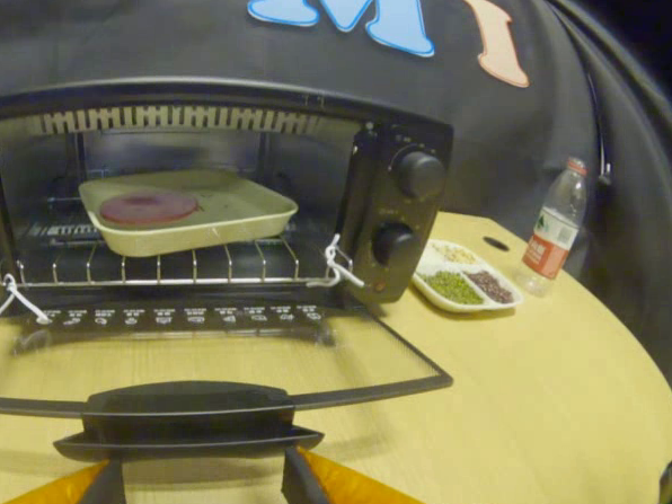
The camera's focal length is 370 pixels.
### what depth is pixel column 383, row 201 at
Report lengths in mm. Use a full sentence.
Measured from the camera, pixel column 383, row 201 is 274 mm away.

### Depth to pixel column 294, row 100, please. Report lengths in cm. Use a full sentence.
Looking through the camera, pixel column 294, row 100 is about 20.9 cm away.

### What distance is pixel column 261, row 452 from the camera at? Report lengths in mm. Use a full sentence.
Seen from the camera, pixel column 261, row 452 lies at a depth of 125 mm.

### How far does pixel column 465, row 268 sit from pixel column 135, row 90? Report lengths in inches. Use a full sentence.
The direct distance between pixel column 135, row 90 and pixel column 465, row 268 works out to 17.2 in.

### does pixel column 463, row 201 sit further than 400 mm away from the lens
yes

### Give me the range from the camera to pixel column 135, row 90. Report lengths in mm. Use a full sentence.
The range from the camera to pixel column 135, row 90 is 167 mm.

